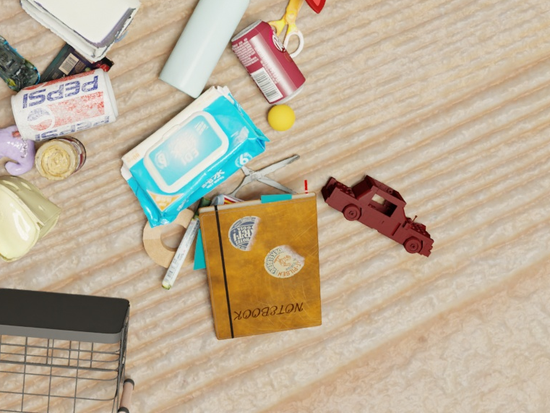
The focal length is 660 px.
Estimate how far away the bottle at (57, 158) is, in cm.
94.2
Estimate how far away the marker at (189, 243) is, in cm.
96.8
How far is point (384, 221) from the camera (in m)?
0.94
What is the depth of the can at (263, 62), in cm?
94.9
